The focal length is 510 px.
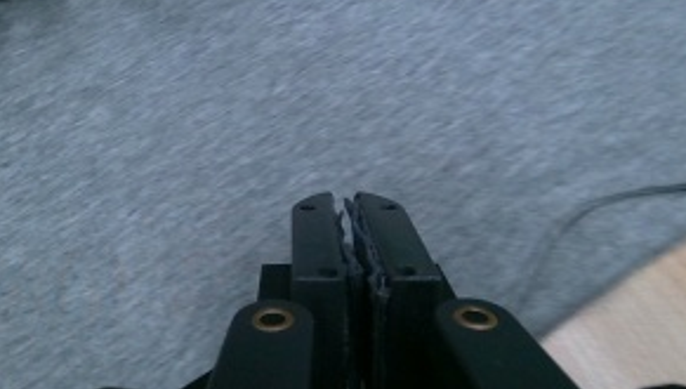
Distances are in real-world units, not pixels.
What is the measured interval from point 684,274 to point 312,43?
0.111 meters

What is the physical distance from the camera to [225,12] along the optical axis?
0.155 m

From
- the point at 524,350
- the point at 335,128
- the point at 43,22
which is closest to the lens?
the point at 524,350

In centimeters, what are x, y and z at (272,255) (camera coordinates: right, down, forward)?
(-1.5, 1.2, 10.3)

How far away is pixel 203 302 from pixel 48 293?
4.7 cm

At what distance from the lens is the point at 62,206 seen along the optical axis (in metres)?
0.125

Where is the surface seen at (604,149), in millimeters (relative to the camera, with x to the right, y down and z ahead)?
(66, -11, 136)

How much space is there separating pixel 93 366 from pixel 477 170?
0.098 metres

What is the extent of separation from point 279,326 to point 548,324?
74 millimetres

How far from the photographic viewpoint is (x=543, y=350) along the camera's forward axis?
2.49 inches

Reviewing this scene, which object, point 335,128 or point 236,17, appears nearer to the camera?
point 335,128

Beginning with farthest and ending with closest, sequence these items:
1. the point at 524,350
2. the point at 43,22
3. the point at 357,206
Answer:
the point at 43,22, the point at 357,206, the point at 524,350

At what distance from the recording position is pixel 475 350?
2.50 inches

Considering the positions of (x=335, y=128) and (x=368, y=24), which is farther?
(x=368, y=24)

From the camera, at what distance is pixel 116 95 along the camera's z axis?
139 mm

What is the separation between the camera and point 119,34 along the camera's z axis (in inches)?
5.84

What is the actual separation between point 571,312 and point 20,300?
0.421 ft

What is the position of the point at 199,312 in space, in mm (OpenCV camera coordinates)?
(-28, 23, 97)

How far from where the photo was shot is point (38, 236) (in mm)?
122

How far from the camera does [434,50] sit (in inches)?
5.85

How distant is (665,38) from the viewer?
15.5 centimetres

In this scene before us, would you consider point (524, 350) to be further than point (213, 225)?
No
